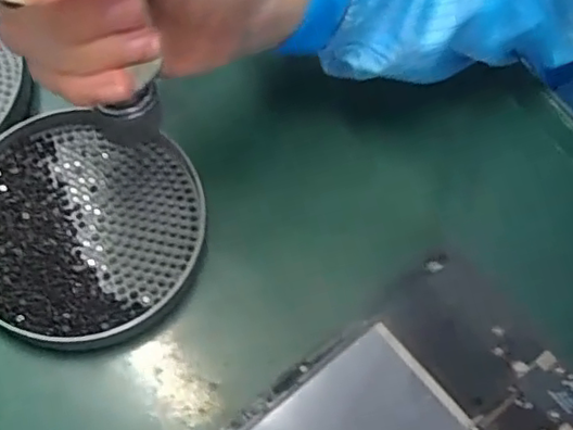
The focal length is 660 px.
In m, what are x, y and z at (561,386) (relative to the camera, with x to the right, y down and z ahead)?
(0.108, 0.068, 0.276)

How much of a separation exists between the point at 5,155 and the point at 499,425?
0.820ft

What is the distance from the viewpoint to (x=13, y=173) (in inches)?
12.15

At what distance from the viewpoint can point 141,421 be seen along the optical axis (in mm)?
283

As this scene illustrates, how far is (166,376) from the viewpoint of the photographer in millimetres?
293

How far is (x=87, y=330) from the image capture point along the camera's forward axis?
0.918 feet

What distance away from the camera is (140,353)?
29.5 centimetres

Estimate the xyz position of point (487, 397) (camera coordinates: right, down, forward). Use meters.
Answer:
(0.079, 0.073, 0.274)

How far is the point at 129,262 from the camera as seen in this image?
0.300m

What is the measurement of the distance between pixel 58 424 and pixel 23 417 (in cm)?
1.5

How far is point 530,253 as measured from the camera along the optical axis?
35.4 cm

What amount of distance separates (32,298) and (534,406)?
0.214 m

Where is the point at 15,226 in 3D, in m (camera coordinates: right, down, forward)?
(-0.127, 0.005, 0.297)

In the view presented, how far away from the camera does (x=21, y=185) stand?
0.307m

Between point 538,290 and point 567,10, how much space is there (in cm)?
13.8

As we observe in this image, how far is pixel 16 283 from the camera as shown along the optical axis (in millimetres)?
285

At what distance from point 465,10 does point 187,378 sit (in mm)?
202
